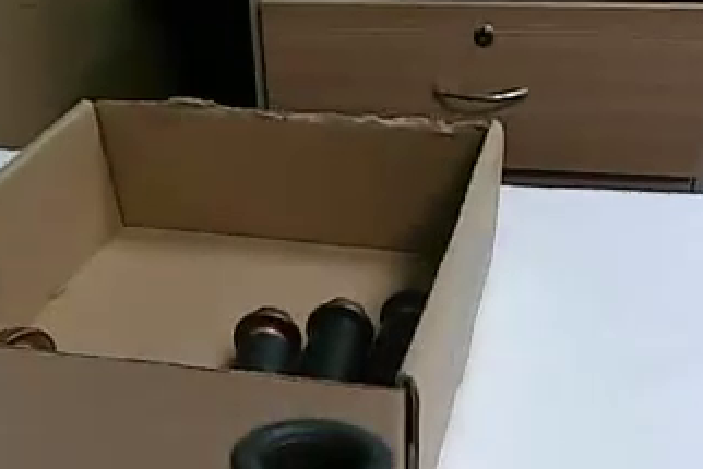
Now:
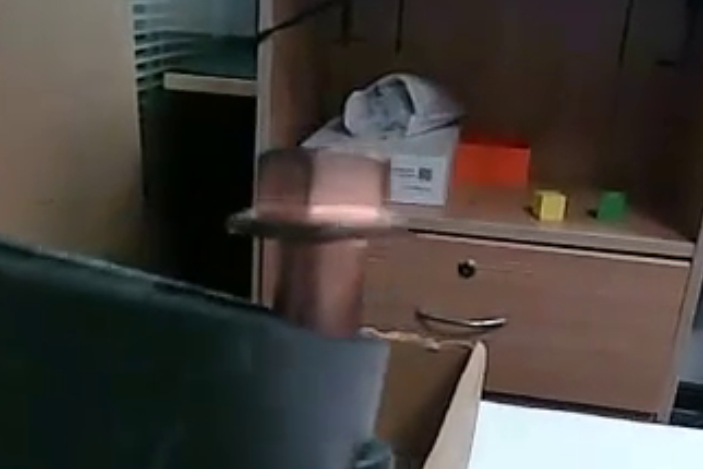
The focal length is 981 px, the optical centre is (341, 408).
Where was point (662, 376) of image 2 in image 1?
[700, 137]
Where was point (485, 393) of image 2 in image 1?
[507, 174]
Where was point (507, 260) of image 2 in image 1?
[527, 22]
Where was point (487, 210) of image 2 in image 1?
out of view
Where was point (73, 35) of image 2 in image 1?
out of view
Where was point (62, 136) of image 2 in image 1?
out of view
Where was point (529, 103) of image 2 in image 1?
out of view
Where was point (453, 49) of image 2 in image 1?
out of view
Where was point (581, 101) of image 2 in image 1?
out of view
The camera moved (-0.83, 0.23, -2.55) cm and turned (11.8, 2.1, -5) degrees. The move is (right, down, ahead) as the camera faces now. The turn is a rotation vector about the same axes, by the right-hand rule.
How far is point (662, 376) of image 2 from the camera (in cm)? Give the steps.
In image 1: (700, 137)
Lens distortion: small
Without the rotation = (700, 137) rotated by (-11.8, -2.1, 5) degrees = (662, 376)
Shift in x = 662 - 662 = 0 px, too small to triangulate
Depth by eye ≈ 125.1 cm
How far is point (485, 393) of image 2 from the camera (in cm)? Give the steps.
In image 1: (507, 174)
Lens distortion: small
Without the rotation = (507, 174) rotated by (-11.8, -2.1, 5) degrees = (477, 394)
Shift in x = 477 - 485 = -8 px, too small to triangulate
Depth by eye ≈ 131.0 cm
